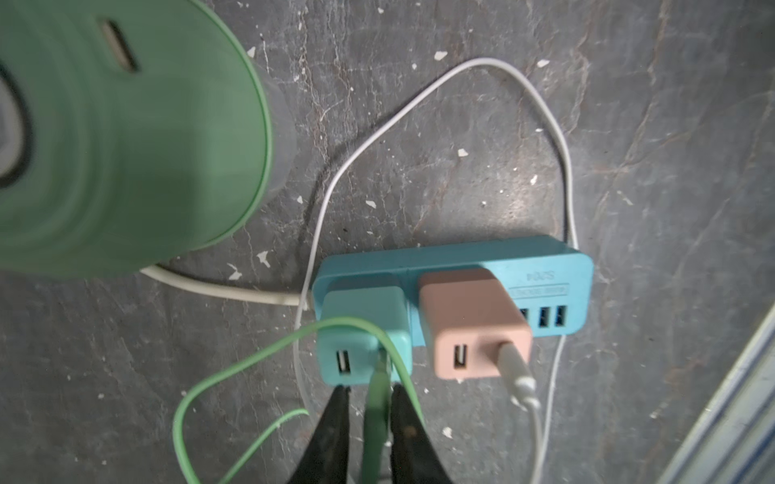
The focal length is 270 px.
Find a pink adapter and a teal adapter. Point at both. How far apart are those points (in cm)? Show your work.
Pink adapter: pixel (470, 322), depth ~ 11.1 cm
Teal adapter: pixel (362, 305), depth ~ 12.7 cm
Gap in the image plane ~ 4.5 cm
Depth gap = 12.7 - 11.1 = 1.6 cm
Total distance = sqrt(gap in the image plane**2 + depth gap**2) = sqrt(4.5**2 + 1.6**2) = 4.8 cm
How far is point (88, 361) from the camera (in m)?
0.206
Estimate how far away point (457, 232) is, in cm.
17.5
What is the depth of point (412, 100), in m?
0.151
